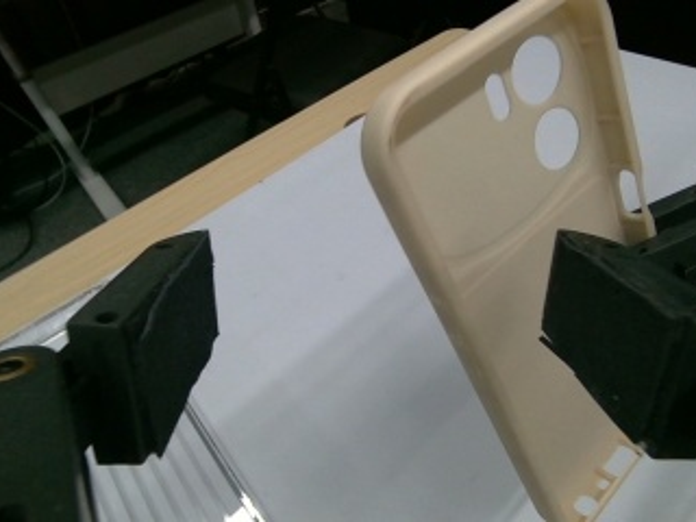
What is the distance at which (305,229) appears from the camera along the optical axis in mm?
387

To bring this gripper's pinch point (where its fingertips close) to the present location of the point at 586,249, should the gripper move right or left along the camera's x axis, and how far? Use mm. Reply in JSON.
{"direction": "right", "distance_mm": 35}

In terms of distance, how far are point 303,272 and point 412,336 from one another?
98mm

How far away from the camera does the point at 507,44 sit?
11.8 cm

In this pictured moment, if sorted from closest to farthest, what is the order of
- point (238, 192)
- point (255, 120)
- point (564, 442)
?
point (564, 442) → point (238, 192) → point (255, 120)

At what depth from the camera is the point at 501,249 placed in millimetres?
134

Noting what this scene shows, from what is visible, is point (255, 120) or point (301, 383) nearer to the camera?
point (301, 383)

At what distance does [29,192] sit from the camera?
158.4cm

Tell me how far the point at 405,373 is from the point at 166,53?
1.605m

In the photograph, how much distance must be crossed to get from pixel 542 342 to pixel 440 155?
76mm

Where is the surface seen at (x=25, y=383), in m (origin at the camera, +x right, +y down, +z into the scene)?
(-0.042, 0.016, 0.062)

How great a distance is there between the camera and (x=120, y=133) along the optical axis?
1782 millimetres

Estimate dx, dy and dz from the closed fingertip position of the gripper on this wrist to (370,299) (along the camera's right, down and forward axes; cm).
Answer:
(0.5, 2.5, 21.9)

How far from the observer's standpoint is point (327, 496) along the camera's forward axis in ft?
0.810

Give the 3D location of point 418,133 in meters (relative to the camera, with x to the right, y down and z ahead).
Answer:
(0.017, -0.030, 0.112)

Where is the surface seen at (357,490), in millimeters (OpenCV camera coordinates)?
(5, 121, 247)

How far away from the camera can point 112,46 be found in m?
1.451

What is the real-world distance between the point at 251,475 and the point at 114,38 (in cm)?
160.2

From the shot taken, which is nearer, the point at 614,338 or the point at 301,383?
the point at 614,338

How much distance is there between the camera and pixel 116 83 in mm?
1504

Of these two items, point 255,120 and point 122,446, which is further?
point 255,120

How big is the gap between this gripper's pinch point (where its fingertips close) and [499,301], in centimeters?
4.3

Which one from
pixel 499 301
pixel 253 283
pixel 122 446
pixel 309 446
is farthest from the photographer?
pixel 253 283

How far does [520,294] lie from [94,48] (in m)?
1.667

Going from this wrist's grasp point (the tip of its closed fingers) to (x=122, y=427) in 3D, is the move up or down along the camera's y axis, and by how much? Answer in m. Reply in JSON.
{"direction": "down", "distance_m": 0.023}

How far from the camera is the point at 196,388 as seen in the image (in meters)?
0.301

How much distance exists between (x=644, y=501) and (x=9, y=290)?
1.601 feet
